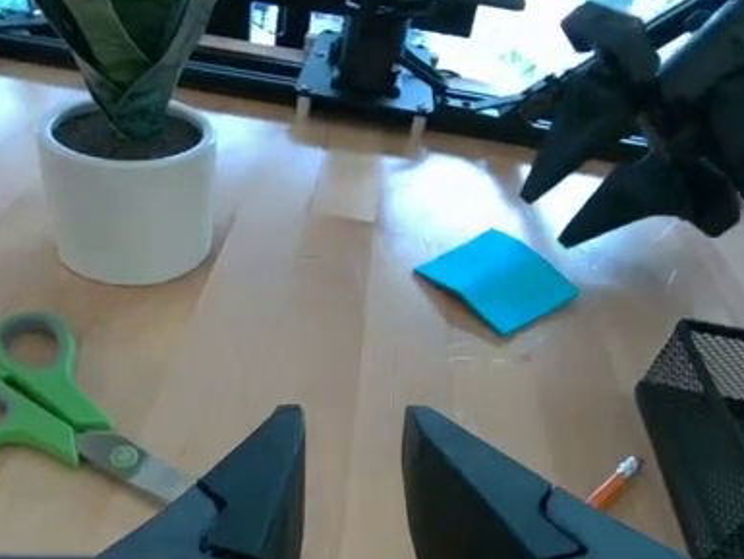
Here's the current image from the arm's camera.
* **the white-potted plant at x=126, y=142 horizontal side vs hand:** left
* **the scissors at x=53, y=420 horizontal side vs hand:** left
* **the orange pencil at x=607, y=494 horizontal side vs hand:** right
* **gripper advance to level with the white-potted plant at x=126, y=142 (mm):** 253
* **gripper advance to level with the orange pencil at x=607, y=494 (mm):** 139
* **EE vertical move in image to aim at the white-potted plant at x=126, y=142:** up
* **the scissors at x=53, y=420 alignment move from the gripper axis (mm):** left: 115 and down: 72
